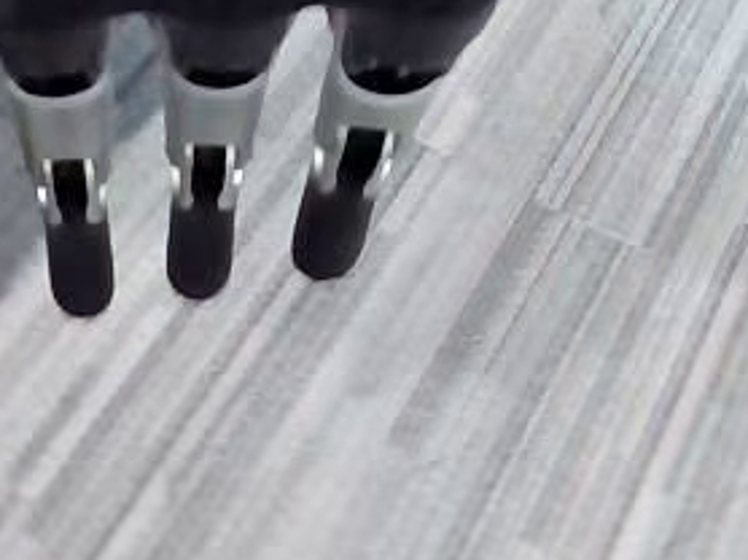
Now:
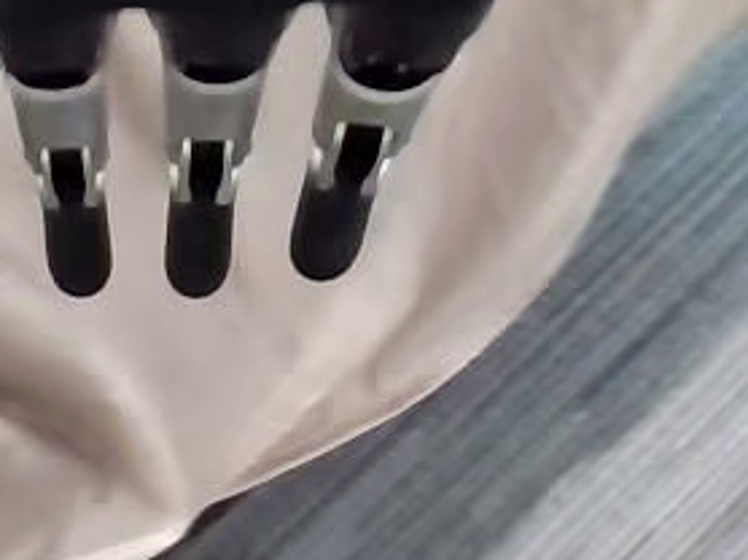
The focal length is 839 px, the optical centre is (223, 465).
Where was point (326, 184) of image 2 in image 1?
on the gripper
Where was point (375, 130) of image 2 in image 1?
on the gripper
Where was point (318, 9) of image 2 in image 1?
on the gripper
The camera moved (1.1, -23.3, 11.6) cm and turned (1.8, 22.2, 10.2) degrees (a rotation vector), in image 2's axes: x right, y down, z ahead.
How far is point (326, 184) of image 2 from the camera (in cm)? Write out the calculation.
In image 1: it moves with the camera, so can't triangulate
Depth ≈ 16.1 cm
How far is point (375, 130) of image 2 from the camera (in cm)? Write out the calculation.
In image 1: it moves with the camera, so can't triangulate
Depth ≈ 14.8 cm
